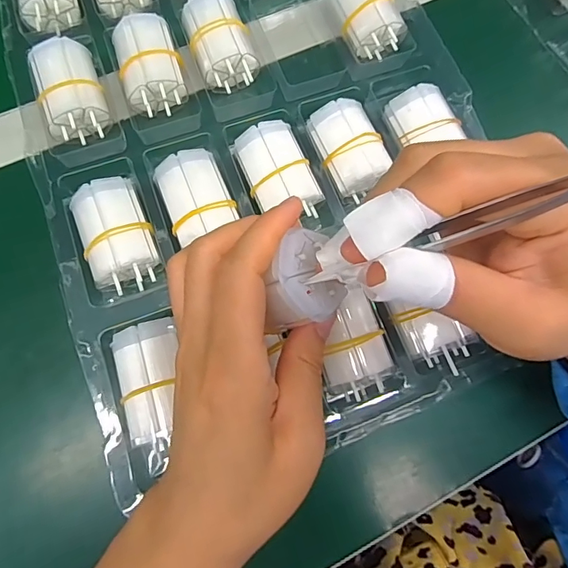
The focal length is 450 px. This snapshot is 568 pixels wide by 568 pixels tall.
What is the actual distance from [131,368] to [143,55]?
189 millimetres

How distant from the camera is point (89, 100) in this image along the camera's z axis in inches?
10.25

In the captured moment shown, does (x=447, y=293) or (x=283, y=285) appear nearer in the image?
(x=447, y=293)

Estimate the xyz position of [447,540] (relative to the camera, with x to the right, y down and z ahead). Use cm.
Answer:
(9.0, 13.9, 28.1)

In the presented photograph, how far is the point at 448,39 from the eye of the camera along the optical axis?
40.3 centimetres

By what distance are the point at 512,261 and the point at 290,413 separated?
9.9 cm

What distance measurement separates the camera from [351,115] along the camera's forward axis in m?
0.274

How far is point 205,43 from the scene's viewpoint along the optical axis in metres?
0.271

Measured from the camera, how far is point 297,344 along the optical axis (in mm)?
198

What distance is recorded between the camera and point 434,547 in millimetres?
282

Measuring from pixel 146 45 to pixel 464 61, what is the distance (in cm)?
29.5

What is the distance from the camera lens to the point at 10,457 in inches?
16.30

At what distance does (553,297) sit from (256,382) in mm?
103

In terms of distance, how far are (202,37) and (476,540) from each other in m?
0.340

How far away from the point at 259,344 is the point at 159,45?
0.214 m

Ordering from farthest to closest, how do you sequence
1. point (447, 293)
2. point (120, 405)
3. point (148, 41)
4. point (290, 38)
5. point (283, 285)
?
1. point (290, 38)
2. point (148, 41)
3. point (120, 405)
4. point (283, 285)
5. point (447, 293)

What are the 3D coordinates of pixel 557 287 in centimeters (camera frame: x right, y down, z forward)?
(9.0, 0.0, 15.7)

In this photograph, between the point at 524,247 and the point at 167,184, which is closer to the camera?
the point at 524,247

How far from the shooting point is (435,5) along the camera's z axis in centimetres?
39.3

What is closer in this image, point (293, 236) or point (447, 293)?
point (447, 293)

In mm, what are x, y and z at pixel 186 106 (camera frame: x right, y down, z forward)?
(-68, -123, 292)

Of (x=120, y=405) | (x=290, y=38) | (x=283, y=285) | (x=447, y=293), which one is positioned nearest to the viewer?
(x=447, y=293)

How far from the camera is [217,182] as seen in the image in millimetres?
263
